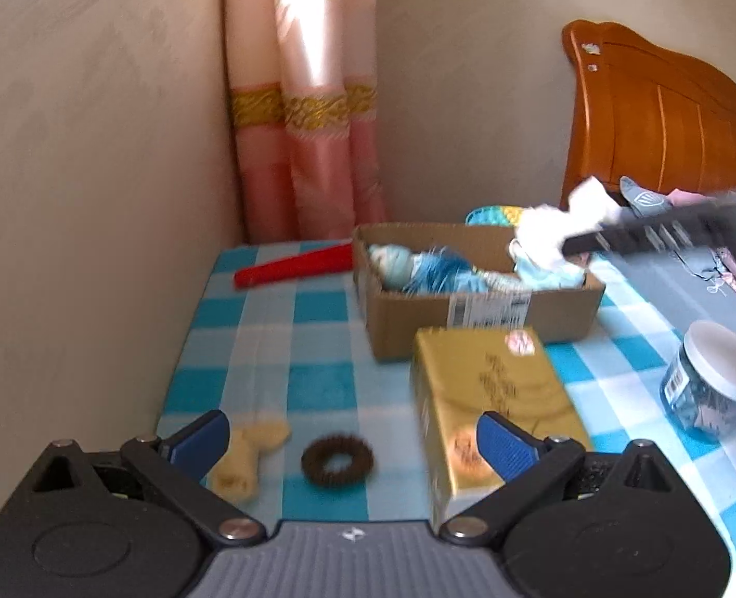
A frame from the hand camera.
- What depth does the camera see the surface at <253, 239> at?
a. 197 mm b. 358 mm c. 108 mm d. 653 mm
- d. 653 mm
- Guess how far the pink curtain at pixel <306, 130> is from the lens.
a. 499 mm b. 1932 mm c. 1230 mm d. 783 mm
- a. 499 mm
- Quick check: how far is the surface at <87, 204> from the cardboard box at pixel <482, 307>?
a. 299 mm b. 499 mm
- a. 299 mm
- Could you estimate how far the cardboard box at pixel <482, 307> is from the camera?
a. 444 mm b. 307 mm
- b. 307 mm
